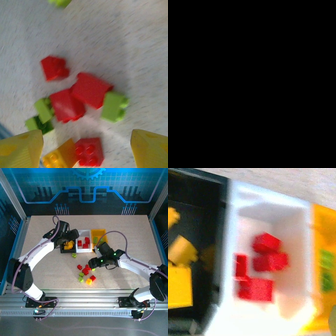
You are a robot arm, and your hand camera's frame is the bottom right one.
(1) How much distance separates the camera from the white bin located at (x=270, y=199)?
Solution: 9.5 inches.
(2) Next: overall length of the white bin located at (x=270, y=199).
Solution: Roughly 7.3 inches at its longest.
